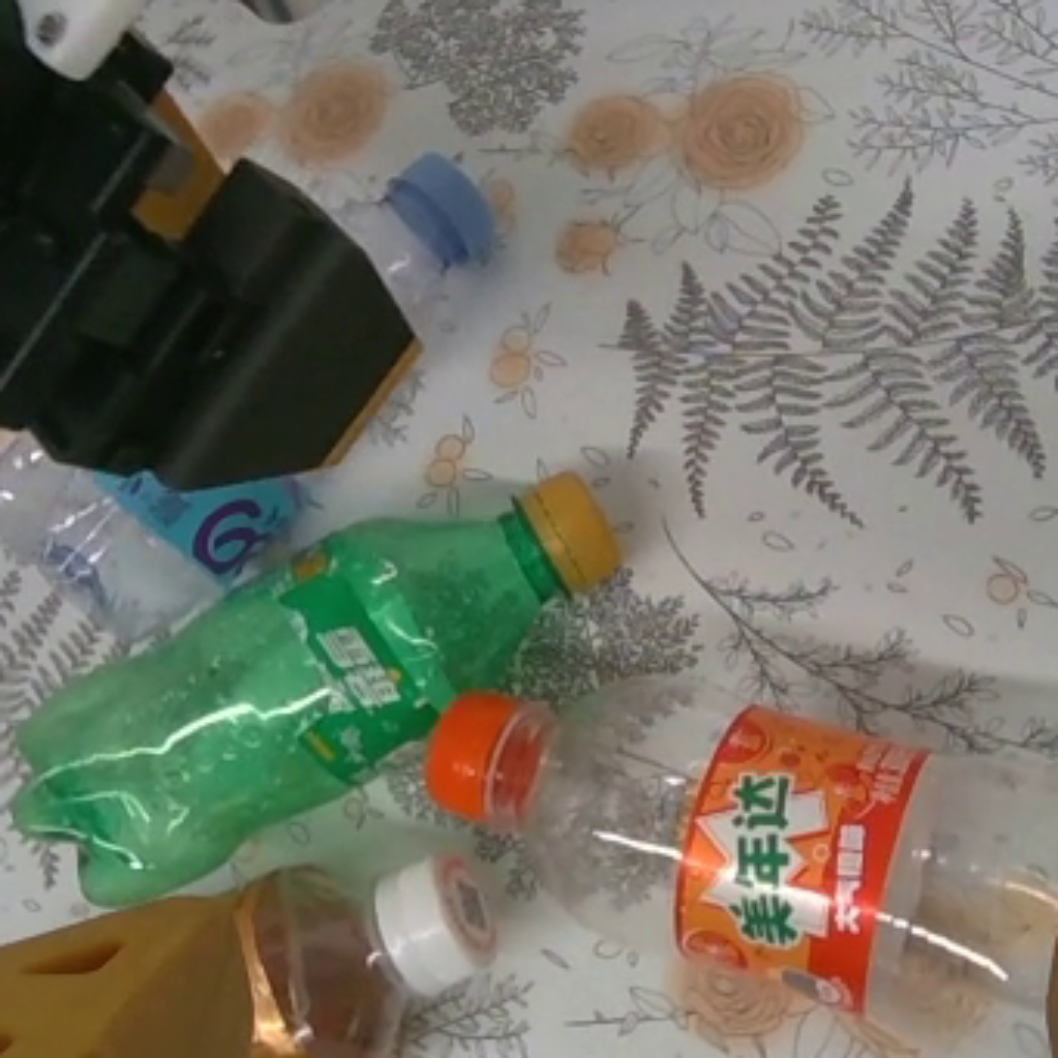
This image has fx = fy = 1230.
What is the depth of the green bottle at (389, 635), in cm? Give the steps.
True size ≈ 16.0 cm
Edges: (35, 837), (602, 515)
Size in the image = √((602 - 35)² + (837 - 515)²) = 652 px
Depth = focal length × true size / size in the image = 1230 × 16.0 / 652 = 30.2 cm
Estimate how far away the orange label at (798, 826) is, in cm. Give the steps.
True size ≈ 5.0 cm
Edges: (763, 968), (823, 727)
Size in the image = √((823 - 763)² + (968 - 727)²) = 248 px
Depth = focal length × true size / size in the image = 1230 × 5.0 / 248 = 24.8 cm
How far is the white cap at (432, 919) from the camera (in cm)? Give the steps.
True size ≈ 2.8 cm
Edges: (408, 870), (462, 978)
Size in the image = √((462 - 408)² + (978 - 870)²) = 121 px
Depth = focal length × true size / size in the image = 1230 × 2.8 / 121 = 28.5 cm
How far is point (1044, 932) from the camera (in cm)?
27.6
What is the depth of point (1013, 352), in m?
0.321
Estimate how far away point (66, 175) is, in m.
0.208
